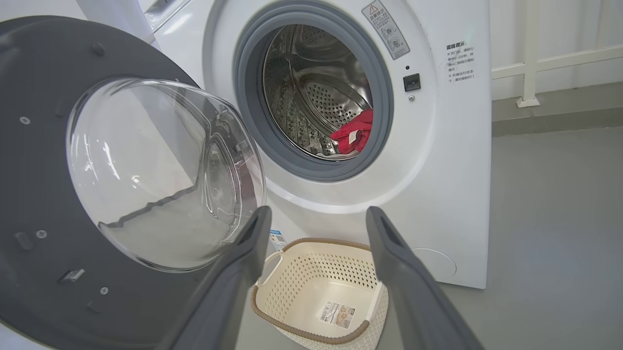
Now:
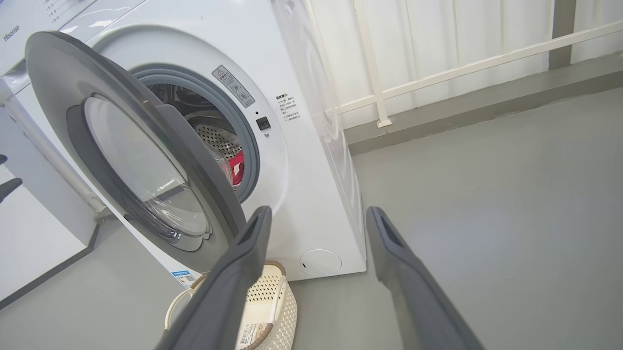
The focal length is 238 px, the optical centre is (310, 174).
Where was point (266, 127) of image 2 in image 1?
[414, 88]
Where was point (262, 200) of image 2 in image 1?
[376, 178]
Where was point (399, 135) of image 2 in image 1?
[547, 122]
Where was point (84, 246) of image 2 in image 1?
[192, 183]
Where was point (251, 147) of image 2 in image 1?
[385, 111]
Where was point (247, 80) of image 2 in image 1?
[408, 22]
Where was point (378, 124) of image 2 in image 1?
[520, 103]
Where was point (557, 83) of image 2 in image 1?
out of view
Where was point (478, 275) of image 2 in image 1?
out of view
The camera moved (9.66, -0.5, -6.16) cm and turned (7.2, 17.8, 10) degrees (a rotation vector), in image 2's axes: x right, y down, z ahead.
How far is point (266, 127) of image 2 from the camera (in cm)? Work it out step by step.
In image 1: (414, 88)
Lens distortion: small
Corrected for the turn = (414, 88) rotated by (-7.2, -17.8, -10) degrees = (320, 117)
Disparity in x = 320 − 266 = 54 px
Pixels from centre = 320 − 310 = 10 px
Depth = (focal length × move right − pixels from centre × move ahead) ÷ disparity = (238 × 9.66 − 10 × (-6.16)) ÷ 54 = (2299.08 − (-61.6)) ÷ 54 = 2360.68 ÷ 54 = 43.7 cm
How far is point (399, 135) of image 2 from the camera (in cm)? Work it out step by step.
In image 1: (547, 122)
Lens distortion: too large to triangulate
Estimated depth ≈ 108.3 cm
